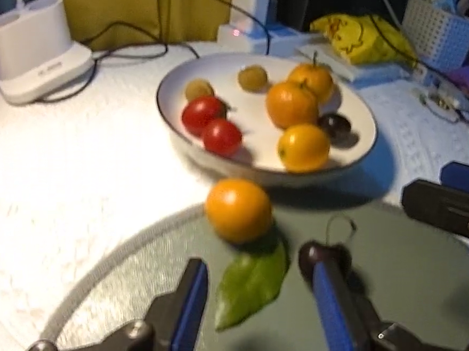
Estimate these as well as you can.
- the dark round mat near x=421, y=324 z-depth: 15.8 centimetres
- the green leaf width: 3.0 centimetres
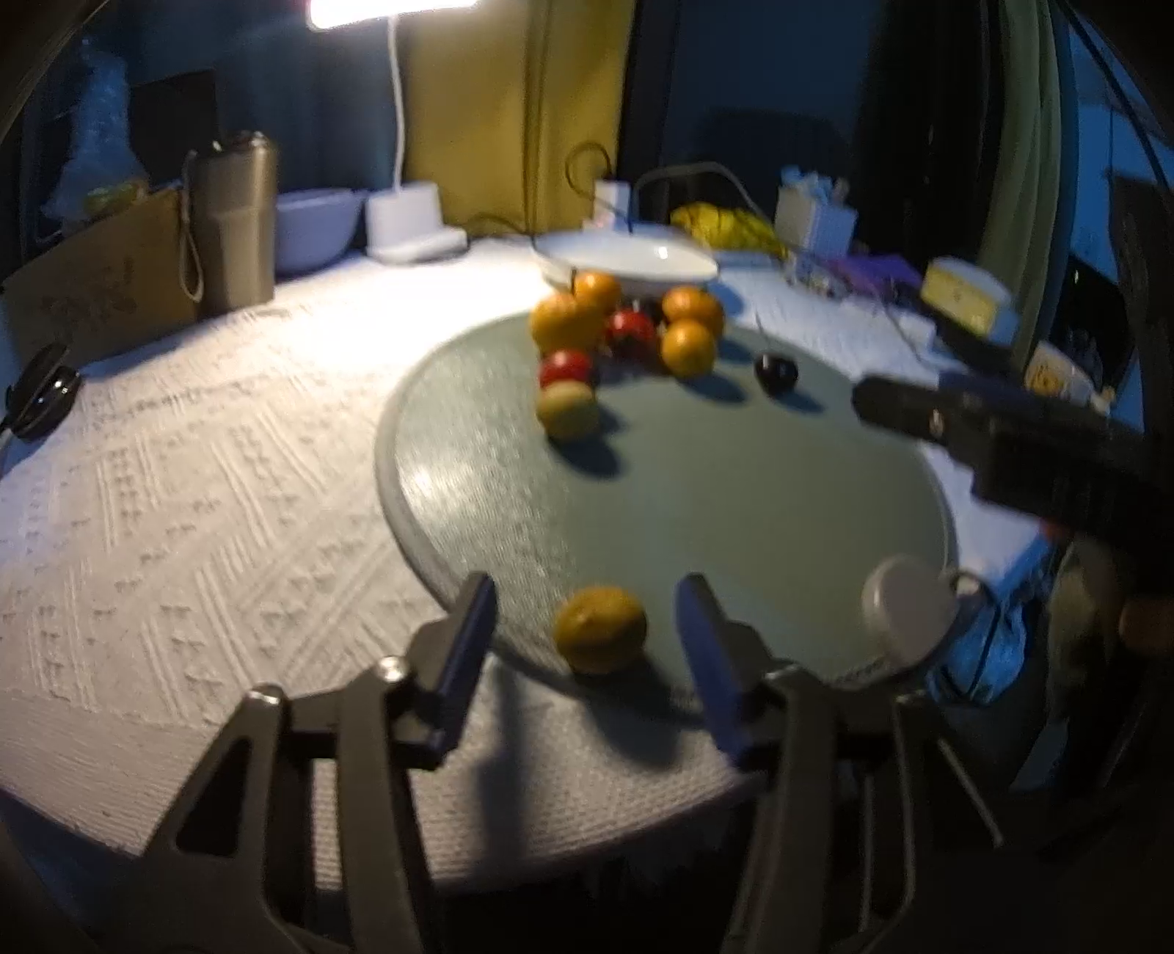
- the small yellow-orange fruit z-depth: 10.7 centimetres
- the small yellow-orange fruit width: 2.5 centimetres
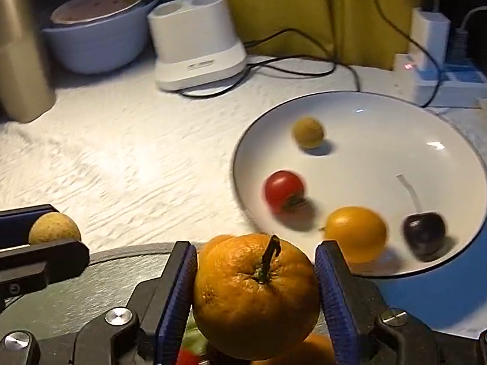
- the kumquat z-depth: 18.1 centimetres
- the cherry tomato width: 2.6 centimetres
